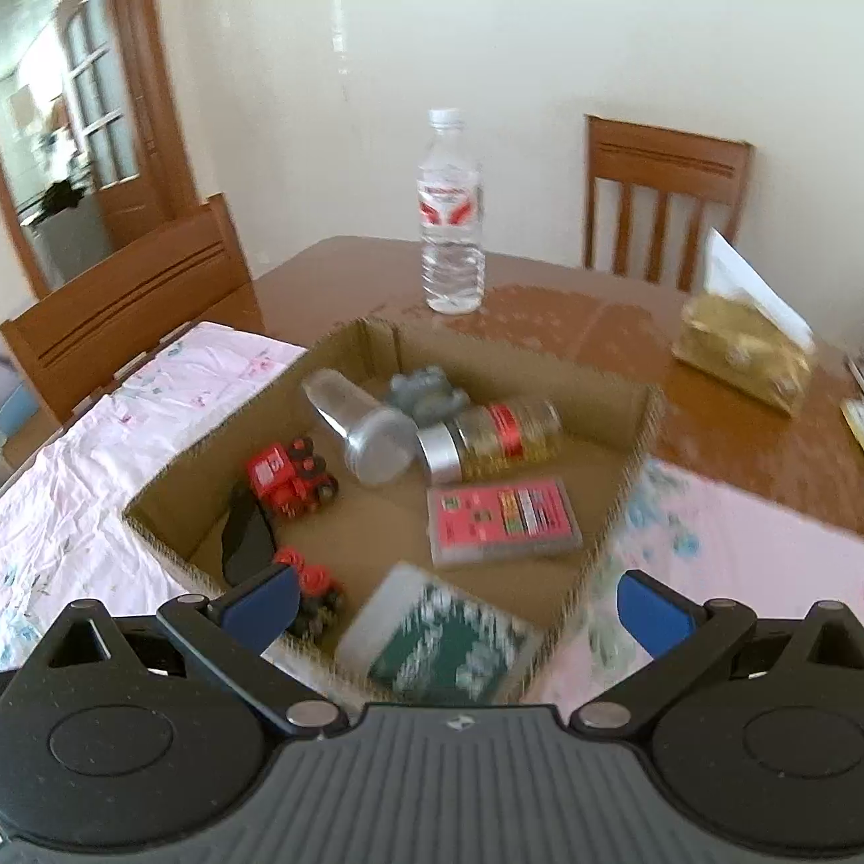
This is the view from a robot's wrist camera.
**Along its longest axis, how long is the pink card box at <502, 516> (mm)?**
About 88 millimeters.

**So how far is the pill bottle at <489, 439> from the red toy truck at <287, 476> (mm)?**
About 131 millimeters.

**Need the closer of the grey toy and the pink card box at <502, 516> to the camera.**
The pink card box.

**Give me the range from the camera to the red toy truck. (Unit: mm)**
About 304 millimeters.

**depth from camera for the green-labelled box at <443, 639>
(Unit: mm)**
About 212 millimeters.

